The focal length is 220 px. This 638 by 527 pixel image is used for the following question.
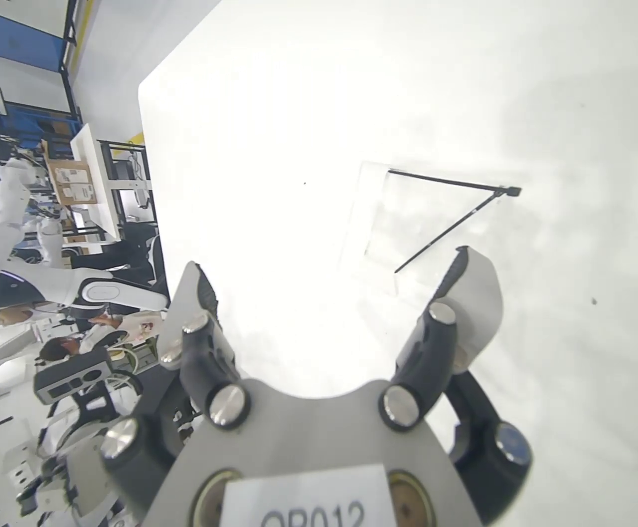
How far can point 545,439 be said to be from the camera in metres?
0.16

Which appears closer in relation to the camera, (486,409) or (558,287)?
(486,409)

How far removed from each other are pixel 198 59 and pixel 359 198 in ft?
1.12

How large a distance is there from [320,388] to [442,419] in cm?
16.7

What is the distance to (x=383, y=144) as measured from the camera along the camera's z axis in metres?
0.19

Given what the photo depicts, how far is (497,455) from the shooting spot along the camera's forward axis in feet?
0.20

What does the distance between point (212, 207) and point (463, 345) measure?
1.398 ft

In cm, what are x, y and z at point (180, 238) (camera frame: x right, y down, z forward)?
(-36.2, -2.0, 51.6)

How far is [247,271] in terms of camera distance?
36.9 centimetres

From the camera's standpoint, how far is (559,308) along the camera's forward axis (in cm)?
14.2

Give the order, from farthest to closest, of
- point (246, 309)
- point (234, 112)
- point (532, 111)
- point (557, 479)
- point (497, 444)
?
point (246, 309)
point (234, 112)
point (557, 479)
point (532, 111)
point (497, 444)

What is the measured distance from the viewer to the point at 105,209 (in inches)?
55.23

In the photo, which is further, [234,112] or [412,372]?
[234,112]

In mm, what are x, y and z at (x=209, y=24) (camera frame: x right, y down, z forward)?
(-167, -295, 294)

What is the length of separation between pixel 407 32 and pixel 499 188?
0.426ft

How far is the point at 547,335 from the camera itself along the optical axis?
0.15 m

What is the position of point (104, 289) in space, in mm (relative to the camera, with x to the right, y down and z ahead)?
(-1399, 260, 1344)

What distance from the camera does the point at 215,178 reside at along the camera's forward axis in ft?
1.21

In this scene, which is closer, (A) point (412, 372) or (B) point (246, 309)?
(A) point (412, 372)

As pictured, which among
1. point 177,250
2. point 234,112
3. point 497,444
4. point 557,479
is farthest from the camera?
point 177,250

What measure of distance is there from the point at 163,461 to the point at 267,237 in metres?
0.27

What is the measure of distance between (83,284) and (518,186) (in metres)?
2.04

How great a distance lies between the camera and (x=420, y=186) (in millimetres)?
177
